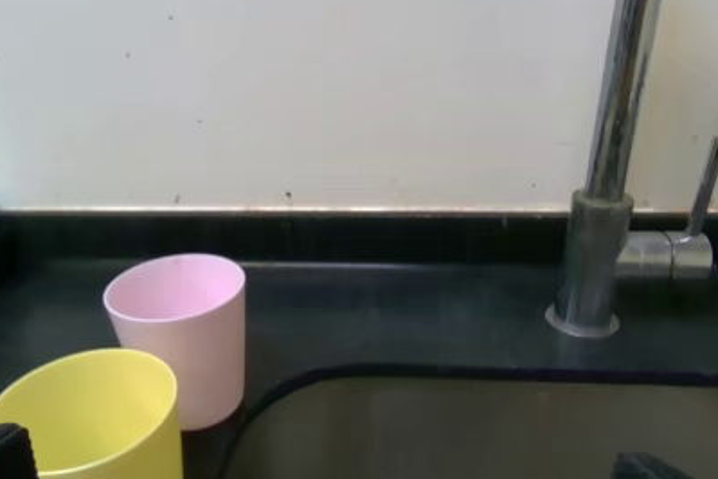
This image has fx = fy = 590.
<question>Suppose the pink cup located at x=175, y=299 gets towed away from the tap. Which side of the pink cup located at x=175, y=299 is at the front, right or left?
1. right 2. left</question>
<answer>2</answer>
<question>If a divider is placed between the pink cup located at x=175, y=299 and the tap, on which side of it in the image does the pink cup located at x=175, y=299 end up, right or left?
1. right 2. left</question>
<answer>2</answer>
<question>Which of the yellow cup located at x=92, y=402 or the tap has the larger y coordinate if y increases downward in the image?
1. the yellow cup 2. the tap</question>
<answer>1</answer>
